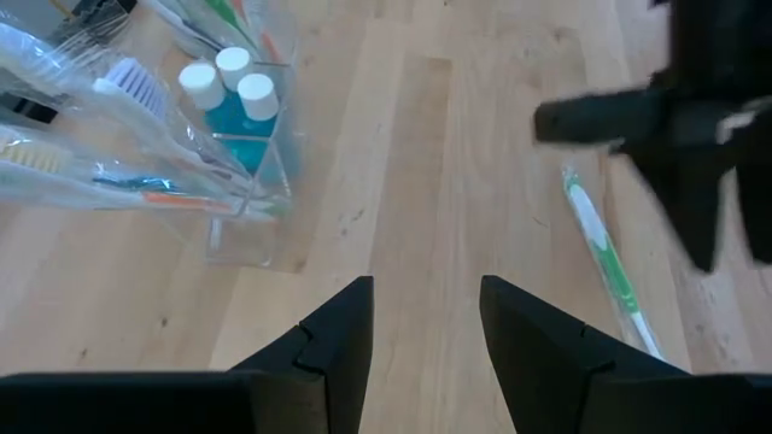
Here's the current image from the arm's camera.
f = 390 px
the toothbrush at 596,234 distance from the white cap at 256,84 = 276 mm
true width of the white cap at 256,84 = 20 mm
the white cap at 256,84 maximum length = 29 mm
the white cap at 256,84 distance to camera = 242 mm
